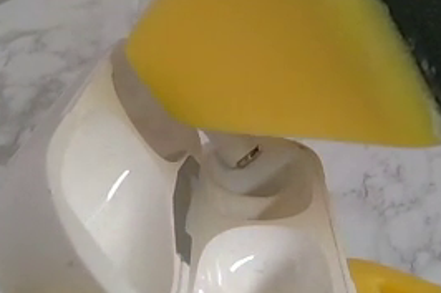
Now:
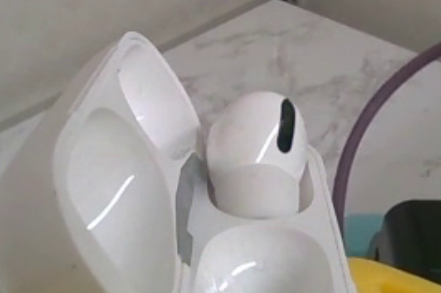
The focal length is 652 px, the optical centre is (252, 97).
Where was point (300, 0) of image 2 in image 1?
out of view
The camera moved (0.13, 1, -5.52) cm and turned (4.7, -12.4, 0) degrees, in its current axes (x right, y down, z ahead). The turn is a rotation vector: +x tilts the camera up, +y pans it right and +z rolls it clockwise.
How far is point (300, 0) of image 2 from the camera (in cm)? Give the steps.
Match in image 1: out of view, so can't triangulate
Depth ≈ 96.6 cm
